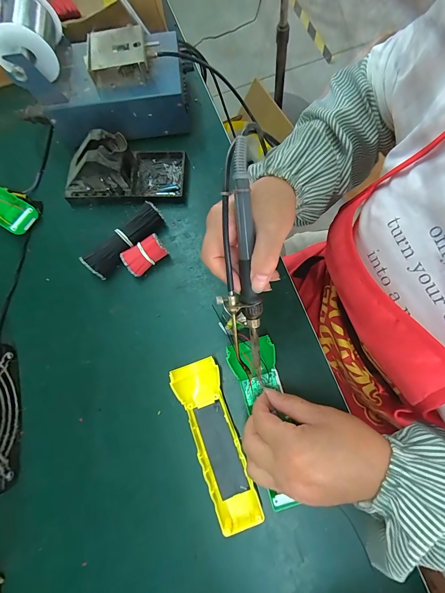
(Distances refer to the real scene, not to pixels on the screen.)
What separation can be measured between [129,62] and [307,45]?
1.95m

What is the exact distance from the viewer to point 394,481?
0.21 metres

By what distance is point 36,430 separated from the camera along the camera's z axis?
32.9 centimetres

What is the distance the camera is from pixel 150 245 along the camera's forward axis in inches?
13.74

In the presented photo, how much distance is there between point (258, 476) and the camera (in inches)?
9.79

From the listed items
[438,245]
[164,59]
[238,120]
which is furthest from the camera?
[238,120]

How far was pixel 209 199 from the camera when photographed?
395 mm

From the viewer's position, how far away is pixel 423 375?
214 mm

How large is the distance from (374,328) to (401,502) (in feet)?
0.41

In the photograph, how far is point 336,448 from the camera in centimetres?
21.3

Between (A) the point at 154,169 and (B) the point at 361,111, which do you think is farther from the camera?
(A) the point at 154,169

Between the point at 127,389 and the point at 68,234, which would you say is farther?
the point at 68,234

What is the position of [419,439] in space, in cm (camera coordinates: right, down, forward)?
(15.4, 11.1, 22.2)

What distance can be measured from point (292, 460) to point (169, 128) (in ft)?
1.41

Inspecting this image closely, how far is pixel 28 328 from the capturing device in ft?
1.18

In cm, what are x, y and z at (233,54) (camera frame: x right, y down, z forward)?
(6.2, -127.6, 146.7)

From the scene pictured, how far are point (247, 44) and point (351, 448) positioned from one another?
193.1 centimetres

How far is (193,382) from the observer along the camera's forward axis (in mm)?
323

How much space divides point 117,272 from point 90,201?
11.0 centimetres

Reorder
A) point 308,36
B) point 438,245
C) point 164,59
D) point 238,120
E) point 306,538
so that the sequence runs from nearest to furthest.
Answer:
point 438,245 < point 306,538 < point 164,59 < point 238,120 < point 308,36

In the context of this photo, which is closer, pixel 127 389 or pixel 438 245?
pixel 438 245

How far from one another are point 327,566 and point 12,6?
2.239 feet

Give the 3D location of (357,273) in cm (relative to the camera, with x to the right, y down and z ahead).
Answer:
(11.5, -2.0, 23.8)
